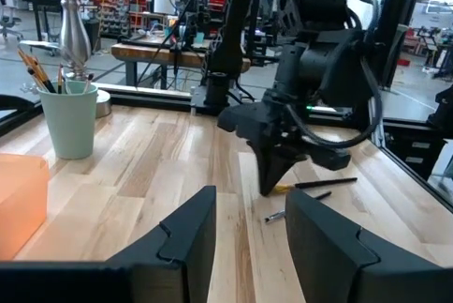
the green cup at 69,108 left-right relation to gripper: left
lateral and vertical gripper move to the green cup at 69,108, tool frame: left: 23.7cm / down: 3.0cm
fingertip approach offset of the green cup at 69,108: 33.4cm
